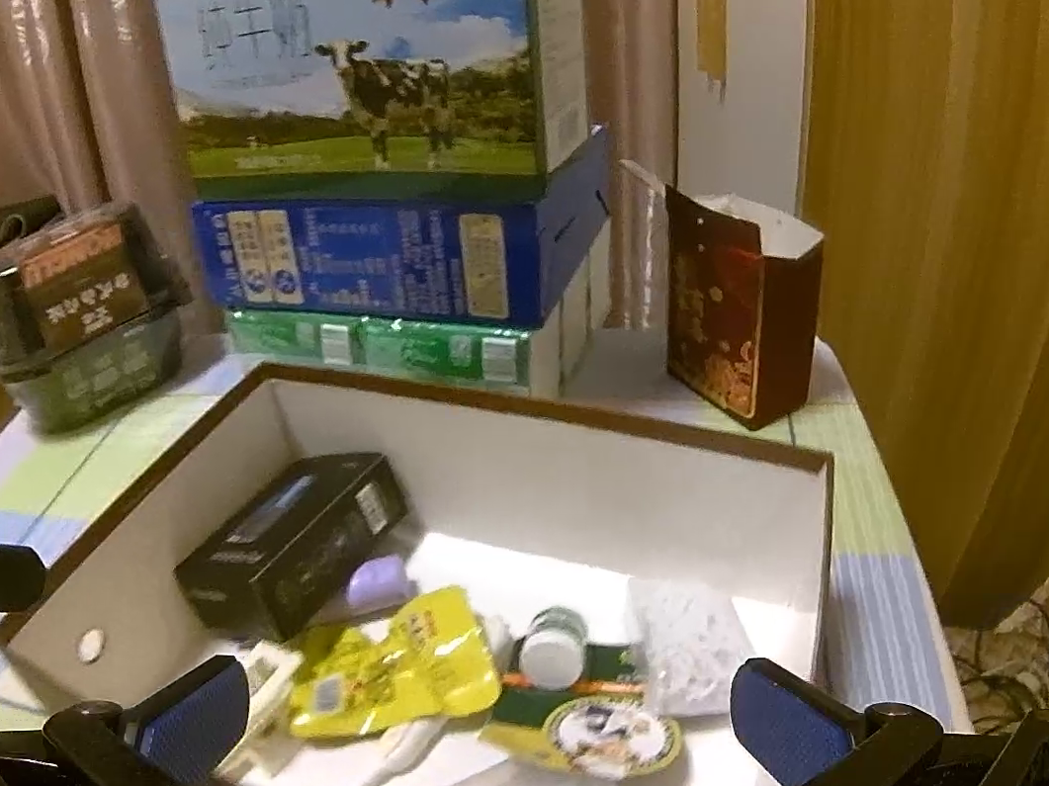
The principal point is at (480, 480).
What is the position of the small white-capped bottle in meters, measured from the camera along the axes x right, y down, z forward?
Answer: (0.032, 0.080, 0.364)
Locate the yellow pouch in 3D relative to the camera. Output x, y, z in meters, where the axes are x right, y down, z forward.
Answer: (-0.048, 0.094, 0.382)
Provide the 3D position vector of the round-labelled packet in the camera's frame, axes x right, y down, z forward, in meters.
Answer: (0.055, 0.118, 0.338)
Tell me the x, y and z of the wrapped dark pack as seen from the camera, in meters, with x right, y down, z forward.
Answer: (-0.355, -0.146, 0.570)
